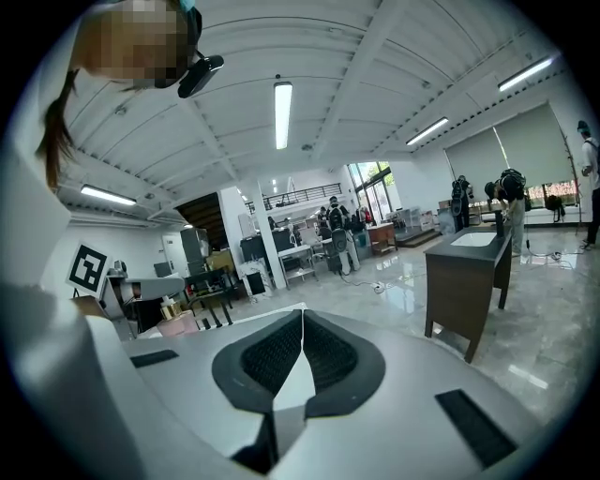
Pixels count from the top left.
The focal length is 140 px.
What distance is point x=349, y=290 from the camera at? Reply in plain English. From where the picture was taken, point x=349, y=290 is about 222.2 cm away.
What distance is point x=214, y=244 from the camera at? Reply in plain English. From where the picture was taken, point x=214, y=244 is about 392.2 cm away.
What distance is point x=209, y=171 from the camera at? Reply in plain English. From where the picture was taken, point x=209, y=171 is about 257.5 cm away.
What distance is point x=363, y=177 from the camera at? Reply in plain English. From where the picture was taken, point x=363, y=177 is about 496.5 cm away.
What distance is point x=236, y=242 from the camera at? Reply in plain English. From where the picture was taken, point x=236, y=242 is about 353.0 cm away.
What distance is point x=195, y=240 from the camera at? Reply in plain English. From where the picture was taken, point x=195, y=240 is about 306.7 cm away.
